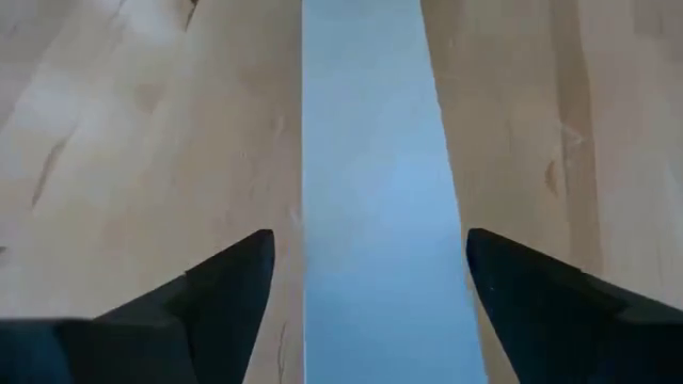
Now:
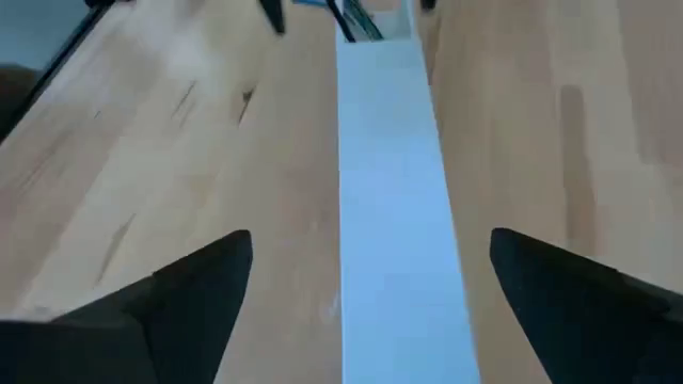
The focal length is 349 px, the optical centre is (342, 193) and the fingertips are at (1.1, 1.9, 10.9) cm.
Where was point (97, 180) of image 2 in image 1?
[22, 100]
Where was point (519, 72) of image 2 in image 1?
out of view
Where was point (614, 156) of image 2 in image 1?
[608, 38]
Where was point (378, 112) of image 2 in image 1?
out of view
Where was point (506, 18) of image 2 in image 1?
out of view
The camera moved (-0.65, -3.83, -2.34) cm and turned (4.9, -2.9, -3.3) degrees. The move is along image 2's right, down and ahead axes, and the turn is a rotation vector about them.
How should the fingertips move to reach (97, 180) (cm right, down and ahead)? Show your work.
Same point in image 1: (22, 100)
Lens distortion: small
Without the rotation = (22, 100) rotated by (-4.9, 2.9, 3.3) degrees = (64, 118)
Disparity in y = 118 - 180 = -62 px
Pixels from centre = 118 - 193 = -75 px
Depth = (focal length * move down - pixels from centre * move ahead) / disparity = (349 * (-3.83) - (-75) * (-2.34)) / (-62) = (-1336.67 - 175.5) / (-62) = -1512.17 / (-62) = 24.4 cm
Right of the camera ≈ -17.3 cm
Down from the camera ≈ -0.9 cm
From the fingertips = (right, down, depth) - fingertips = (-17.3, -0.9, 24.4) - (1.1, 1.9, 10.9) = (-18.4, -2.8, 13.5) cm
Between the fingers? no
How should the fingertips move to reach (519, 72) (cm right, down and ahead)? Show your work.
Same point in image 1: out of view, so can't triangulate
Depth by eye ≈ 25.2 cm
Right of the camera ≈ 12.9 cm
Down from the camera ≈ -8.9 cm
From the fingertips = (right, down, depth) - fingertips = (12.9, -8.9, 25.2) - (1.1, 1.9, 10.9) = (11.8, -10.8, 14.3) cm
Between the fingers? no
